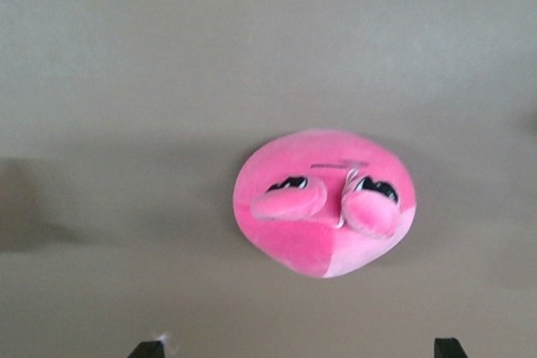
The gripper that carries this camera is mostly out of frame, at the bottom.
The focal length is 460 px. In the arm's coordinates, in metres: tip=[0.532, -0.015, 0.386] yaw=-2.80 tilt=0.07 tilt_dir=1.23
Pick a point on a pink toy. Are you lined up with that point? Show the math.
Pink toy: pixel (323, 197)
Where the gripper would land: (327, 205)
Gap right in the image: about -0.001 m
Gap up in the image: about 0.011 m
Image right, in the arm's axes = (cos(yaw), sin(yaw)) = (cos(-2.80), sin(-2.80)) = (-0.942, -0.335)
Image up, in the arm's axes = (-sin(yaw), cos(yaw)) = (0.335, -0.942)
Move = gap right * image right + gap up * image up = -0.001 * (-0.942, -0.335) + 0.011 * (0.335, -0.942) = (0.005, -0.010) m
Target = tip + move = (0.532, -0.015) + (0.005, -0.010) = (0.537, -0.025) m
Length of the move = sqrt(0.005^2 + (-0.010)^2) = 0.011 m
Lined up (within 0.02 m)? 0.011 < 0.02, so yes
